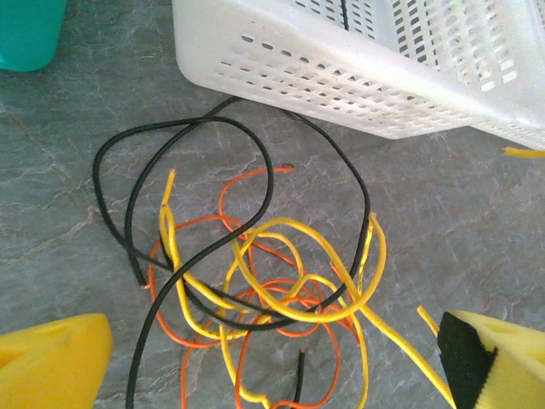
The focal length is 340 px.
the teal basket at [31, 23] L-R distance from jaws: 95 mm left.
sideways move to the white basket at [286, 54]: 6 mm right.
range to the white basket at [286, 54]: 160 mm.
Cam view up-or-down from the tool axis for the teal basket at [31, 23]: Up.
